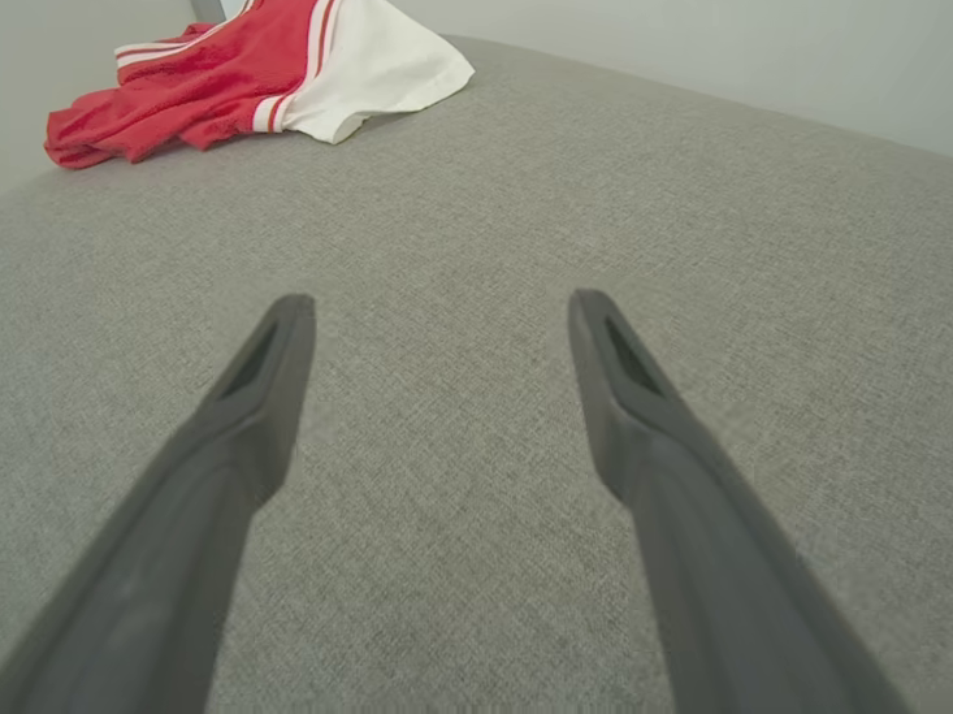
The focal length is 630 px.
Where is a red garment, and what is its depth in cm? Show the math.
Position in the image: (206, 81)
Opposite edges: (47, 153), (330, 32)
Size in pixels = √((330 - 47)² + (153 - 32)²) = 308 px
Real size ≈ 20.2 cm
Depth = focal length · real size / size in pixels = 630 · 20.2 / 308 = 41.3 cm
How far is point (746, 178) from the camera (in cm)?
29.4
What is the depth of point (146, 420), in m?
0.236
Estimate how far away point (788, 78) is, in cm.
51.0
